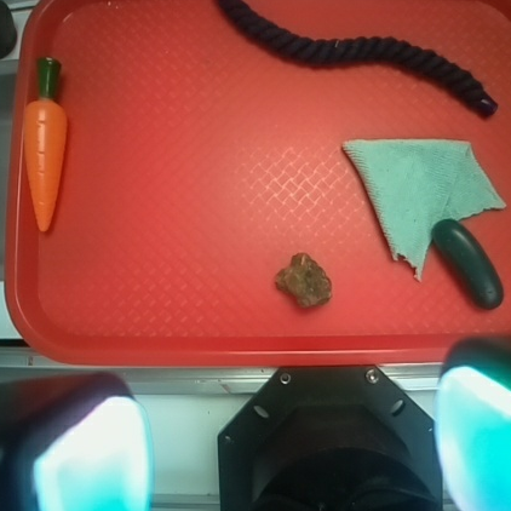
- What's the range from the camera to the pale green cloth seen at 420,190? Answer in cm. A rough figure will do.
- roughly 29 centimetres
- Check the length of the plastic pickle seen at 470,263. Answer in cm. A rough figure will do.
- roughly 7 centimetres
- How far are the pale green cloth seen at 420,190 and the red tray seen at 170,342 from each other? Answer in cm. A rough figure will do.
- roughly 21 centimetres
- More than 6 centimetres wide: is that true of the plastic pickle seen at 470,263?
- no
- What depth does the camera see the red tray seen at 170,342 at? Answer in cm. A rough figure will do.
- roughly 28 centimetres
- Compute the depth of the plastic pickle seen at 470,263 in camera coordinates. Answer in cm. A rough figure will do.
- roughly 27 centimetres
